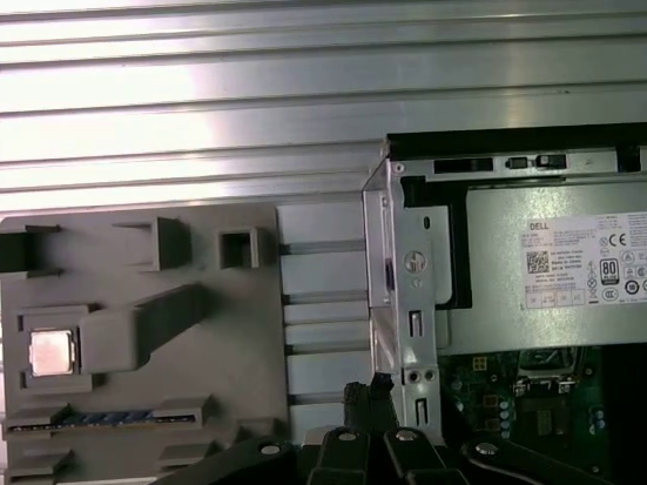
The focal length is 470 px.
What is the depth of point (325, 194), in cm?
37.6
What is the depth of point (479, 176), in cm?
20.8
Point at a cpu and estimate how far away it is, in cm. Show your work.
Position in the image: (53, 352)
Edges: (52, 330), (52, 375)
Size in pixels = 375 - 330 = 45 px
Real size ≈ 3.4 cm
Depth = focal length · real size / size in pixels = 470 · 3.4 / 45 = 35.5 cm
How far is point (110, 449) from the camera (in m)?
0.360
